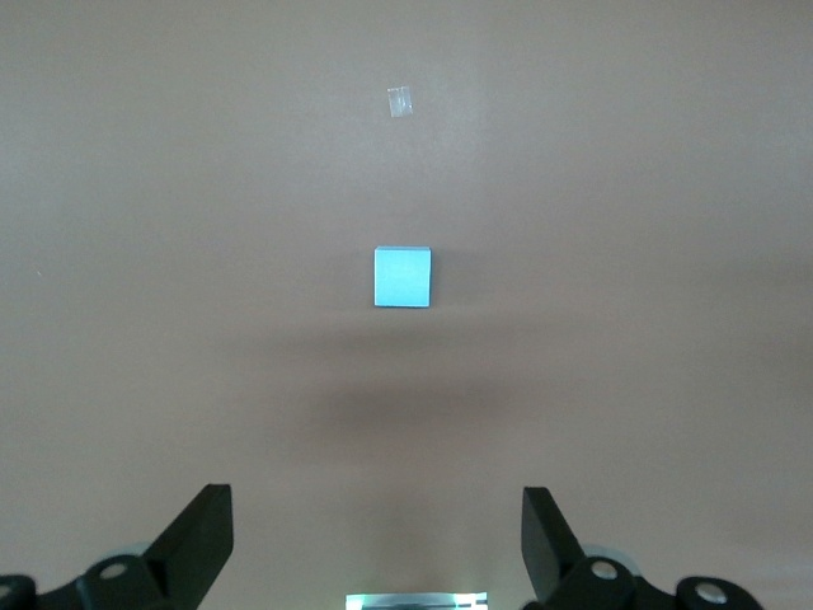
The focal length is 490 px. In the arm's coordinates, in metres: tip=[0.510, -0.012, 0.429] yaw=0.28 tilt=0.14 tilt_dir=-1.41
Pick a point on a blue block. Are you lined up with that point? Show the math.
Blue block: at (403, 275)
Going straight down, the gripper lands at: (406, 289)
Error right in the image ≈ -0.002 m
Error up in the image ≈ 0.015 m
Image right, in the arm's axes = (cos(yaw), sin(yaw)) = (cos(0.28), sin(0.28)) = (0.961, 0.276)
Image up, in the arm's axes = (-sin(yaw), cos(yaw)) = (-0.276, 0.961)
Move = error right * image right + error up * image up = -0.002 * (0.961, 0.276) + 0.015 * (-0.276, 0.961) = (-0.006, 0.014) m
Target = tip + move = (0.510, -0.012) + (-0.006, 0.014) = (0.504, 0.002) m
Length of the move = sqrt((-0.006)^2 + 0.014^2) = 0.015 m
Lined up (within 0.02 m)? 0.015 < 0.02, so yes
